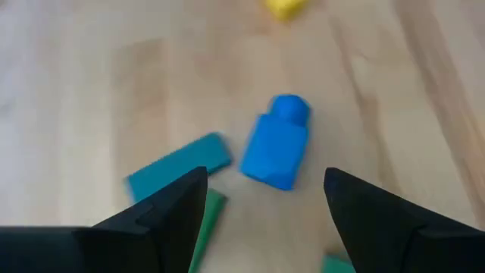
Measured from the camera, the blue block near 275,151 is 14.2 centimeters away.
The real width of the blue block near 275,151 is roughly 3.2 centimeters.
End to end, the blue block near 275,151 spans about 5.6 centimeters.
